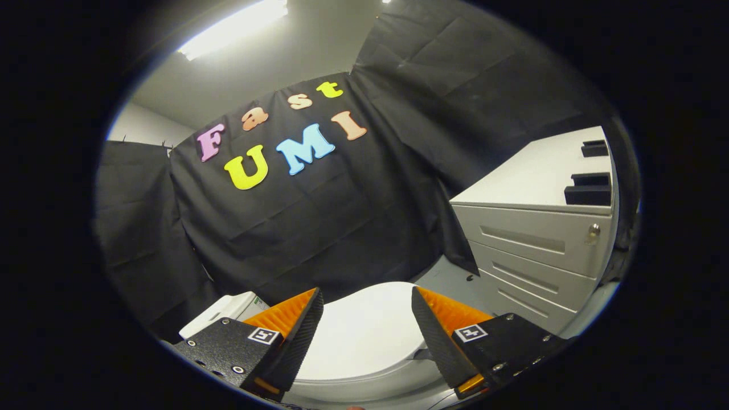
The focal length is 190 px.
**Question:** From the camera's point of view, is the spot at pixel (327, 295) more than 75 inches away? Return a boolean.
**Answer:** False

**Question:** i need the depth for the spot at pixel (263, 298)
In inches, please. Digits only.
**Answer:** 33.9

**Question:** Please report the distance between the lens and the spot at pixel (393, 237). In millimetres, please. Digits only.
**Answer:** 1141

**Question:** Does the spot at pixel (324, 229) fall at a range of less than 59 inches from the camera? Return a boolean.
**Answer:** True

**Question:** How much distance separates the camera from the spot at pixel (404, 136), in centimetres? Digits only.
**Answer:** 108.7

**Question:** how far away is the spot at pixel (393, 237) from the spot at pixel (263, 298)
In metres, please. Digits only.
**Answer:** 0.917

